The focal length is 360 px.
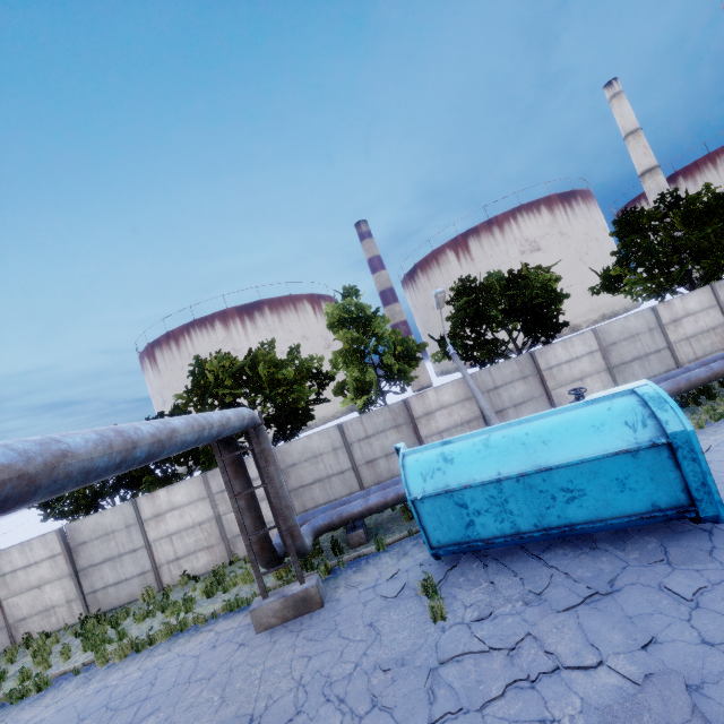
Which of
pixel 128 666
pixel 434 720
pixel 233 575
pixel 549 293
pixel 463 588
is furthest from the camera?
pixel 549 293

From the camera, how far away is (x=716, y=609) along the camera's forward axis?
17.2ft

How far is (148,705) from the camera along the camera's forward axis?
7.72 metres

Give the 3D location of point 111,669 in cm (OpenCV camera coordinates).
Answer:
(-675, 828, 976)

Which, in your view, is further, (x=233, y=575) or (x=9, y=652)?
(x=9, y=652)

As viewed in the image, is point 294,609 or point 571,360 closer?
point 294,609

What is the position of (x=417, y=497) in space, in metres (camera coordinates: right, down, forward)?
(1.27, 3.08, 8.24)

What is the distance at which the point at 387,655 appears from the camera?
6598 millimetres

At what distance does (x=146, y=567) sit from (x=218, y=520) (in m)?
3.29

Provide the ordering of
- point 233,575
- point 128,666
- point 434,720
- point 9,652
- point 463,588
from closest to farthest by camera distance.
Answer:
point 434,720
point 463,588
point 128,666
point 233,575
point 9,652

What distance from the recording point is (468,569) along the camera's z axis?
8.22 meters

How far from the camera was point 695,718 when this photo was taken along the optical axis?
13.1 feet

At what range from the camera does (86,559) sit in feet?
46.6

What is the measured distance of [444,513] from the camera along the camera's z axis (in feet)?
27.0

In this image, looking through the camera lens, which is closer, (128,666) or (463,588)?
(463,588)

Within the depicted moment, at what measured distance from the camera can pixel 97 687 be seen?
9.12 m

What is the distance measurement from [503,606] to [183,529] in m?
12.6

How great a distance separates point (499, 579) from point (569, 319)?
3316 inches

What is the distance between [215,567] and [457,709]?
1210 centimetres

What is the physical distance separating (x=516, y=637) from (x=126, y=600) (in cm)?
1510

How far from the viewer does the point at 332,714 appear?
5.85 m

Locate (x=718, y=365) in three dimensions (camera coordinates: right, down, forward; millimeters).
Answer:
(12417, 138, 12594)

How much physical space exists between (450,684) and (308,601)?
14.5 feet
